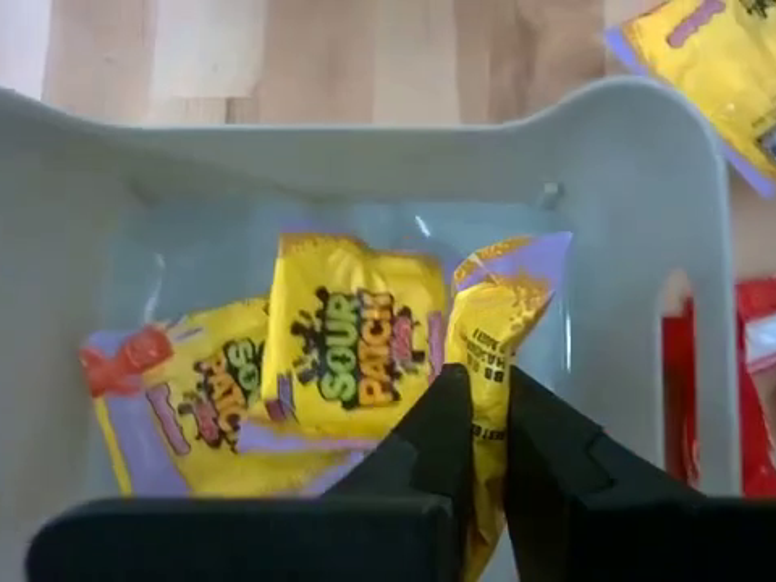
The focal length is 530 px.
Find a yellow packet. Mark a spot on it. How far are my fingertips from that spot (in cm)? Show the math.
Where the fingertips would meet: at (481, 387), depth ≈ 11.0 cm
Yellow packet: at (358, 298), depth ≈ 16.5 cm
Ahead = object depth - fingertip depth = 16.5 - 11.0 = 5.5 cm
Right of the fingertips ≈ -3.4 cm
Down from the fingertips ≈ -1.8 cm
Straight-line distance = sqrt(ahead^2 + right^2 + down^2) = sqrt(5.5^2 + (-3.4)^2 + (-1.8)^2) = 6.7 cm
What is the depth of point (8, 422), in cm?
15.2
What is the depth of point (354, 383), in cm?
15.7
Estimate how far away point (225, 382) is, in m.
0.17
